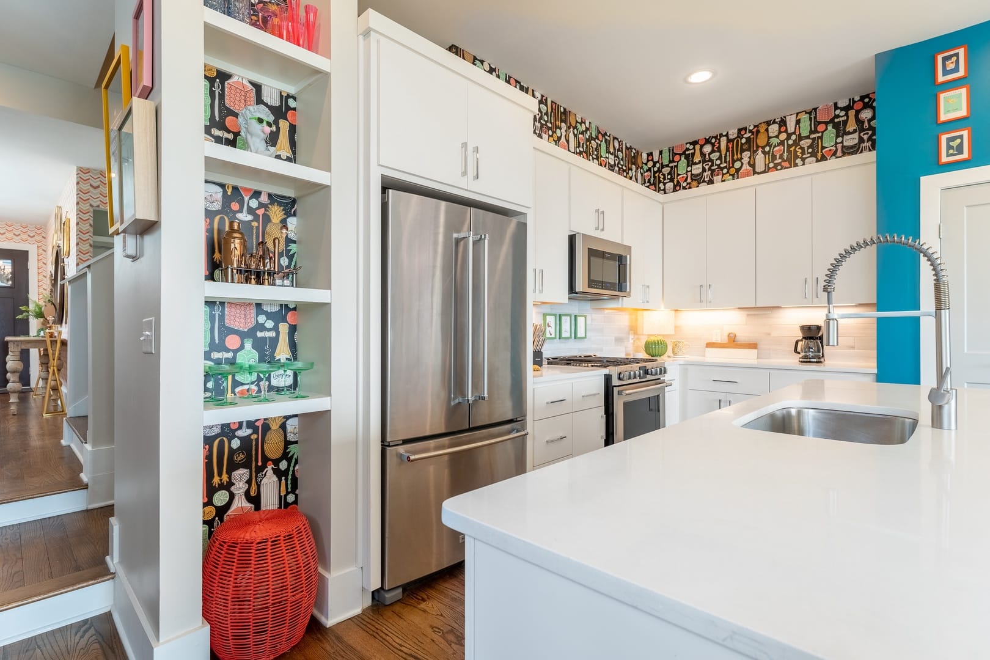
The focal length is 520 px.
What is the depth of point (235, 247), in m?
1.97
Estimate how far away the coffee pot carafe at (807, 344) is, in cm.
399.6
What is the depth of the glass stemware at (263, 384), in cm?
200.0
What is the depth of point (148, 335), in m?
1.77
